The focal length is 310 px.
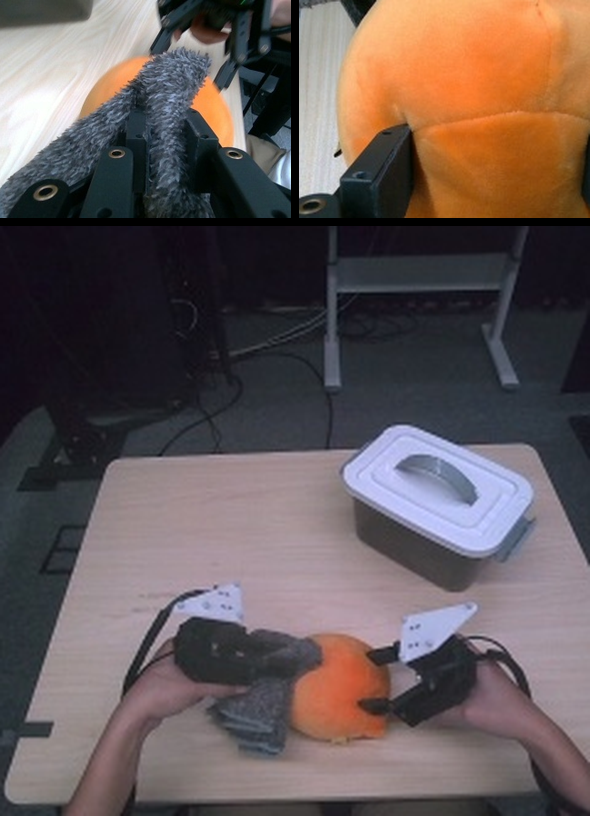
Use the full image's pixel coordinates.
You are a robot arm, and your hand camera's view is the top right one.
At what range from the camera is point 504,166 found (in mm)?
83

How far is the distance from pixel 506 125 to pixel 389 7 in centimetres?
5.0

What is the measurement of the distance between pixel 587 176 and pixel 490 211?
30 millimetres

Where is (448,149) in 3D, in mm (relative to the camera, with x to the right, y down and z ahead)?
(1, 11, 85)

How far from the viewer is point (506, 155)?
8.2 cm

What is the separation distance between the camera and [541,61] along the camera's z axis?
0.079m

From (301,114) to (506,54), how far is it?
158mm

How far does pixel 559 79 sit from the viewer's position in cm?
8.0

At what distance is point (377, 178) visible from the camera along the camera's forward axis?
0.217ft

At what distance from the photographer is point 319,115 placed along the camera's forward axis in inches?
7.70

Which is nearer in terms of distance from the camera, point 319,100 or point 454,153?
point 454,153

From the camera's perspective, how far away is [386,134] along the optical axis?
0.088 m

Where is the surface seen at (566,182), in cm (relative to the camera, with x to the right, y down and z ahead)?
(3.6, 2.1, 8.5)

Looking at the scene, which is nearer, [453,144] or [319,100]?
[453,144]

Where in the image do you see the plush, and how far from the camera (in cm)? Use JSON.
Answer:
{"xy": [496, 117], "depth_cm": 8.1}

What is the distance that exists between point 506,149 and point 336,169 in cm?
12.1

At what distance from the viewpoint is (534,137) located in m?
0.081
